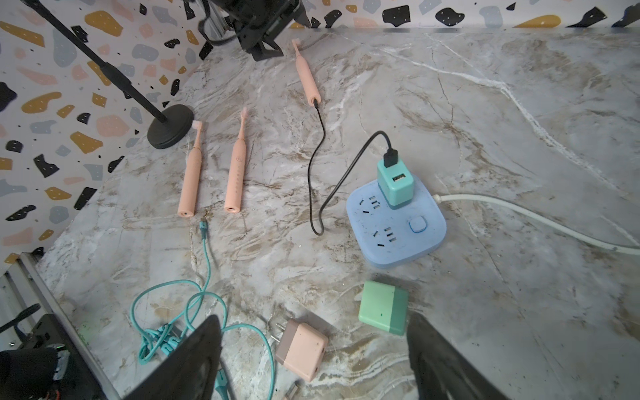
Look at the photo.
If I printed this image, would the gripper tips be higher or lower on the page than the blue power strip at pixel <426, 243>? Lower
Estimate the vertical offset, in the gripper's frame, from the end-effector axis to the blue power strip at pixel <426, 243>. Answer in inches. Down: 2.3 in
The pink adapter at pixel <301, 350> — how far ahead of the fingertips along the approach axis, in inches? 3.2 in
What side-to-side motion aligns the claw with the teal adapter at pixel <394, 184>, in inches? Right: 3.1 in
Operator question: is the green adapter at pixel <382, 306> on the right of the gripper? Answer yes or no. Yes
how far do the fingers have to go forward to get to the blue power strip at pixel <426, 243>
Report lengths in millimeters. 133 mm
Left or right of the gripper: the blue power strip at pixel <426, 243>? Right
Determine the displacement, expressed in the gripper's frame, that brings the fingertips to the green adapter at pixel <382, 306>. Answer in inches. Right: 2.6 in, down: 4.2 in, forward: 3.8 in
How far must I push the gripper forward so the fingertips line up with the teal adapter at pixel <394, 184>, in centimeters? 14.7 cm
